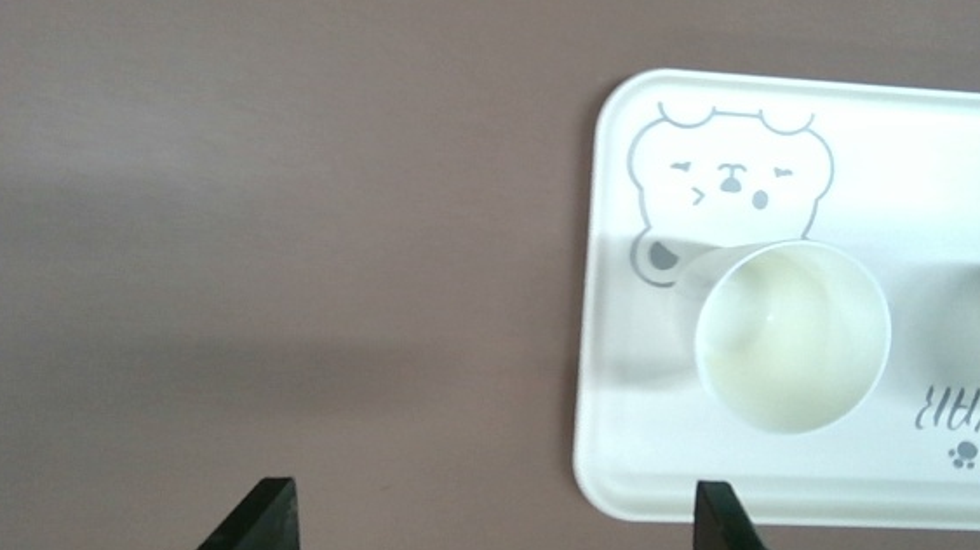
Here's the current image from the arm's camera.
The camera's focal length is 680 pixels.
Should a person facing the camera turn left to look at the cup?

yes

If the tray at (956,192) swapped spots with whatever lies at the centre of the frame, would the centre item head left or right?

right

